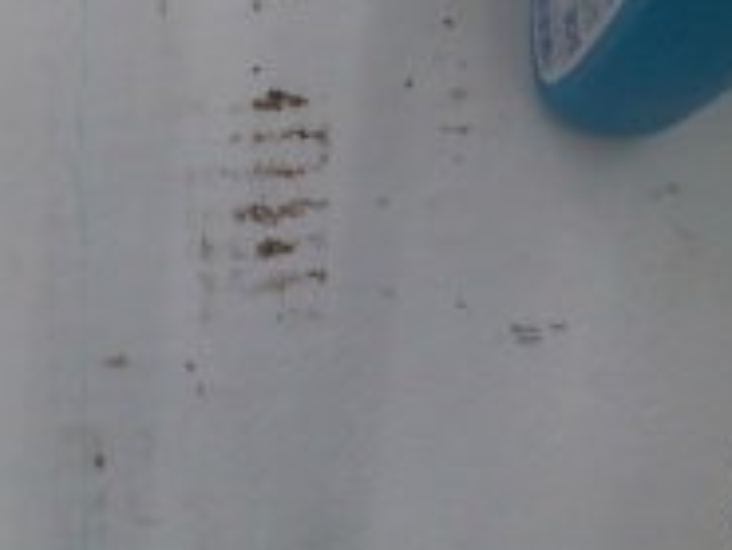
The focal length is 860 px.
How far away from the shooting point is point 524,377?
0.865ft

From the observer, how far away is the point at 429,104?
10.55 inches

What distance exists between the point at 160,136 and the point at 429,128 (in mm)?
82

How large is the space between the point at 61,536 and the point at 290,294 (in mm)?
105

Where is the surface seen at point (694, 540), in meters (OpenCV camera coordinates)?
(0.096, 0.079, 0.262)

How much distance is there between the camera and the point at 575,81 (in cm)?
23.4

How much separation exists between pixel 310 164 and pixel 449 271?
5.3 centimetres

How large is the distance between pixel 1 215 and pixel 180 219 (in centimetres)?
5.7

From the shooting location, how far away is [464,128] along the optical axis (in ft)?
0.879

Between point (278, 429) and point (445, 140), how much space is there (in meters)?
0.101

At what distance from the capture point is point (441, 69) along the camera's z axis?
0.269 metres

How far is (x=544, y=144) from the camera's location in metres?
0.268

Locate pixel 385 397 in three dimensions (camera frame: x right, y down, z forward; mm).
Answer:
(5, 38, 262)

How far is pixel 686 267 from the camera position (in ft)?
0.877

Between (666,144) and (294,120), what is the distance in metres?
0.110

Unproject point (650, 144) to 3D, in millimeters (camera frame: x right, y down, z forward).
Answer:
(83, -38, 269)

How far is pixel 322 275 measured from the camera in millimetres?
264

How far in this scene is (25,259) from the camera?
26.1cm
